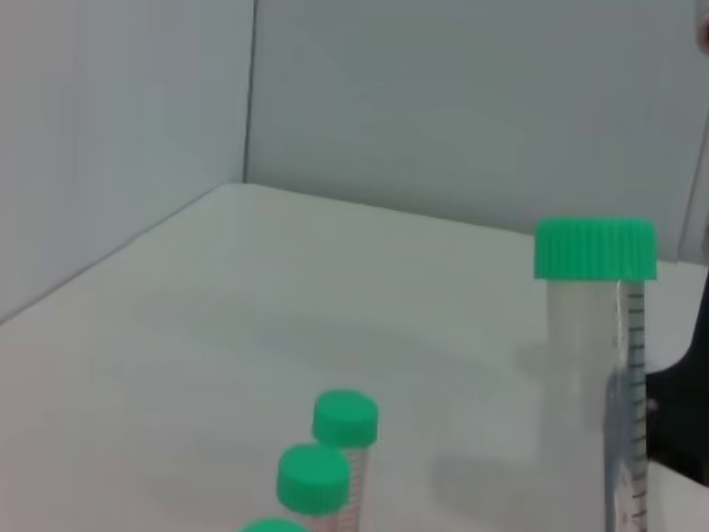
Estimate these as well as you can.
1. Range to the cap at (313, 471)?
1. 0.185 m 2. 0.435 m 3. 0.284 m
3. 0.284 m
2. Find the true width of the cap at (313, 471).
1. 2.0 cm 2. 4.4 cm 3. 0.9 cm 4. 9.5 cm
1. 2.0 cm
